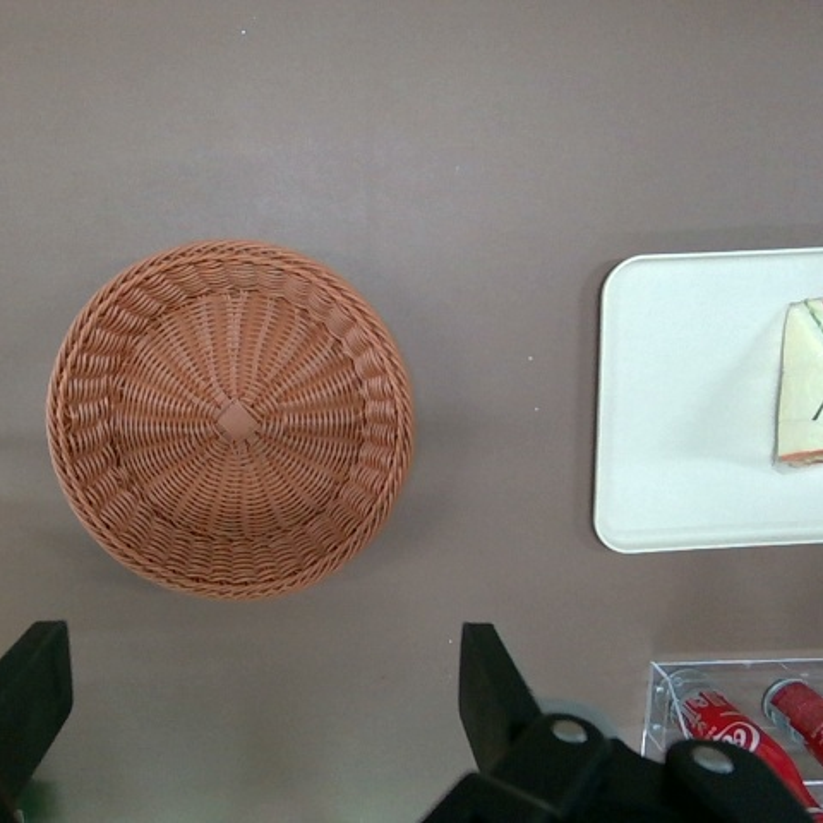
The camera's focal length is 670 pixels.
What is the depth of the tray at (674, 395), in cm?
60.6
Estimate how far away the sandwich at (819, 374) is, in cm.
57.1
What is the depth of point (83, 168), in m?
0.544
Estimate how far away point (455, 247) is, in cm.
56.1
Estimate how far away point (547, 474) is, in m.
0.600
